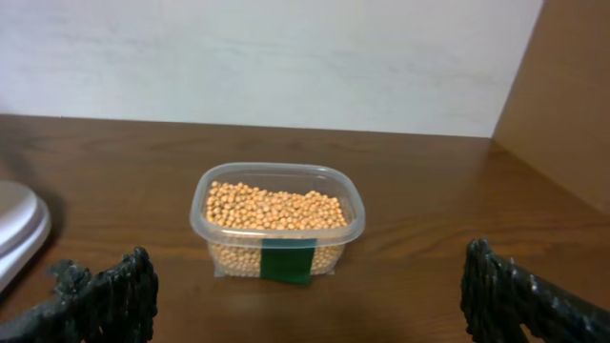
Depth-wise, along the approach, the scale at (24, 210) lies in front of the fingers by 18.0 cm.
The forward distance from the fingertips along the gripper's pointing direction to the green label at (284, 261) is 14.6 cm.
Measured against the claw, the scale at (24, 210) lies left.
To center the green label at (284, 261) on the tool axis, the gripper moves 1.7 cm left and 11.8 cm down.
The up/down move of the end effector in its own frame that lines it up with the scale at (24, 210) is 8.7 cm down.
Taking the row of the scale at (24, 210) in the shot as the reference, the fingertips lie below it.
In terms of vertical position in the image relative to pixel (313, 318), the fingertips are further up.
